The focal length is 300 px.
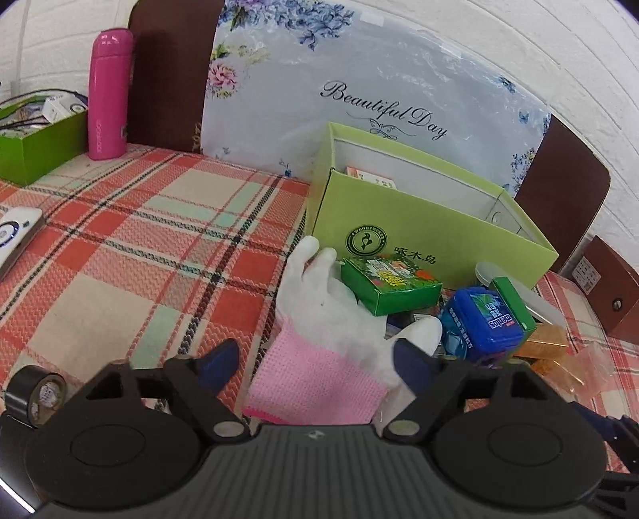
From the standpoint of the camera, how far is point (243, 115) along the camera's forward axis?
35.5cm

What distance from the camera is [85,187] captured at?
0.259 m

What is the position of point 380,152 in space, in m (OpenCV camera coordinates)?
(0.083, -0.149, 0.350)

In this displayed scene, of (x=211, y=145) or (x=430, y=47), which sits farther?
(x=211, y=145)

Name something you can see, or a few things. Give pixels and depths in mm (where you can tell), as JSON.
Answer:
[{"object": "black tape roll", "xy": [36, 395]}, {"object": "small carton", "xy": [372, 178]}, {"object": "pink flask", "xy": [109, 94], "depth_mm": 276}, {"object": "open light-green box", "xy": [431, 224], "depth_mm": 242}, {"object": "pink cuff", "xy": [313, 383]}]

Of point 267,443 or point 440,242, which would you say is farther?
point 440,242

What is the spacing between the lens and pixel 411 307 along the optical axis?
22.5 cm

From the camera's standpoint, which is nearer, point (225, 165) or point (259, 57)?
point (259, 57)

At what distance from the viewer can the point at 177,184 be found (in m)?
0.309

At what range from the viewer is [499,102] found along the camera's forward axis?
29.9cm

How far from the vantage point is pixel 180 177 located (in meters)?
0.322

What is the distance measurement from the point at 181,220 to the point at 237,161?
0.179 m

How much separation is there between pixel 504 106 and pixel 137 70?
534mm

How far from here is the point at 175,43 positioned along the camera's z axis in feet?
0.946

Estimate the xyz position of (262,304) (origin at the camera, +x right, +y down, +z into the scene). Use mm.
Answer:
(-40, 25, 221)

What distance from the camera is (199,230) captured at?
259mm

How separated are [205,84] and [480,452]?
17.51 inches

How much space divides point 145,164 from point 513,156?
0.518m
